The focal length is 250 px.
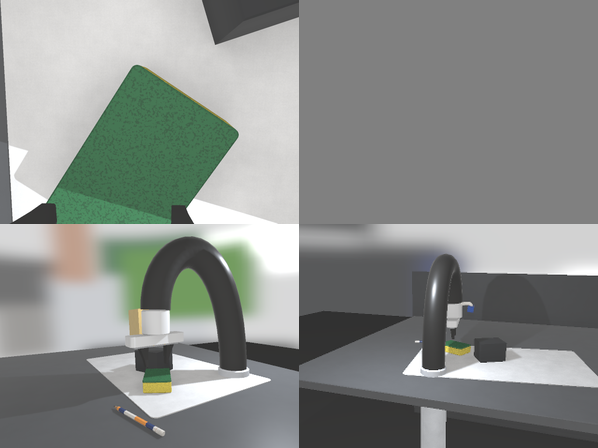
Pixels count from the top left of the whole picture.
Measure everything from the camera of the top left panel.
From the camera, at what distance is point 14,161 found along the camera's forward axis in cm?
19.2

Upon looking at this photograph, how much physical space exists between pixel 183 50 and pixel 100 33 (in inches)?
2.25

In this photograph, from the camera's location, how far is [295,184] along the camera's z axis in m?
0.173

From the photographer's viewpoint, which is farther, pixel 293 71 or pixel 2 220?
pixel 2 220

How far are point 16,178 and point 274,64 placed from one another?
7.90 inches

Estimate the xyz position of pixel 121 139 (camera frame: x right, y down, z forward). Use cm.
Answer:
(-1.6, 1.6, 14.7)

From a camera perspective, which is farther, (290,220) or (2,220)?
(2,220)

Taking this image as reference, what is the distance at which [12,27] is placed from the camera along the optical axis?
7.05 inches

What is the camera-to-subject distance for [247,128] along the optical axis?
17.1 cm

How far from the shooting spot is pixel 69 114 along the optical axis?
0.601 feet

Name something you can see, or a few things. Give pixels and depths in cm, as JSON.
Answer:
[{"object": "sponge", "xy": [142, 156], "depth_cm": 14.7}]

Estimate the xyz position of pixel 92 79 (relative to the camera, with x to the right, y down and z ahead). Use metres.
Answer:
(-0.039, -0.022, 0.178)

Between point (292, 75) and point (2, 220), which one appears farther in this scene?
point (2, 220)

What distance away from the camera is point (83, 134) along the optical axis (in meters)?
0.184

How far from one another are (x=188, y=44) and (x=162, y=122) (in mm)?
60

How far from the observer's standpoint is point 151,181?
0.148 metres

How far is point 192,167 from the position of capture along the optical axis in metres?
0.145

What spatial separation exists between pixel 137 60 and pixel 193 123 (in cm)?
6.2
